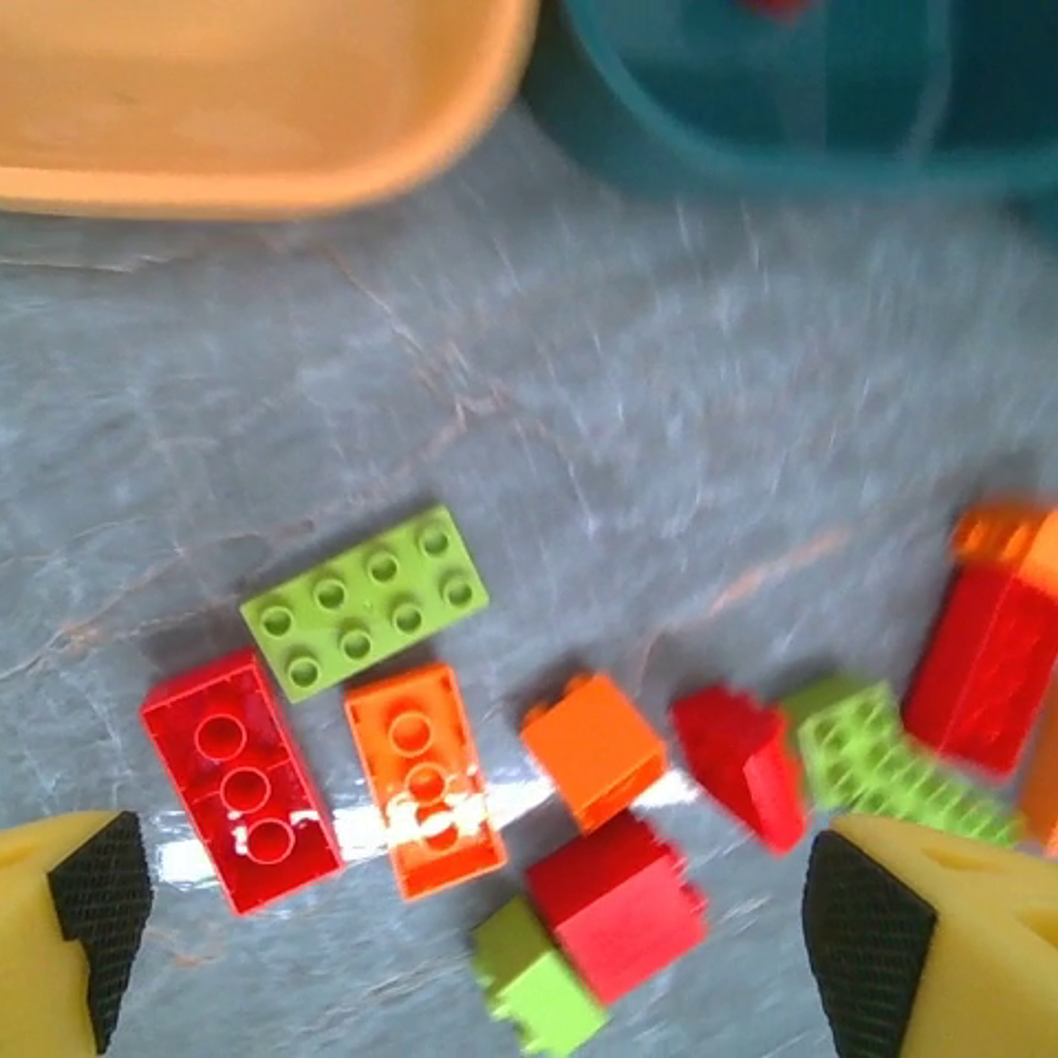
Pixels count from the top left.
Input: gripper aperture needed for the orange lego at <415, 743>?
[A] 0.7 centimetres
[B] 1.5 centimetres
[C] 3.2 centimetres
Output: [C] 3.2 centimetres
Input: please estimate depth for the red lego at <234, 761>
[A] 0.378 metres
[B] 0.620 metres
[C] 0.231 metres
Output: [C] 0.231 metres
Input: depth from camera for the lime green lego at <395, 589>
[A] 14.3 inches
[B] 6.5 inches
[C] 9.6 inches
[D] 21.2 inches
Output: [C] 9.6 inches
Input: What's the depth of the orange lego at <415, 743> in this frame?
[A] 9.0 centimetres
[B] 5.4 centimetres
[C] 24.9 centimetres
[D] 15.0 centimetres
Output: [C] 24.9 centimetres
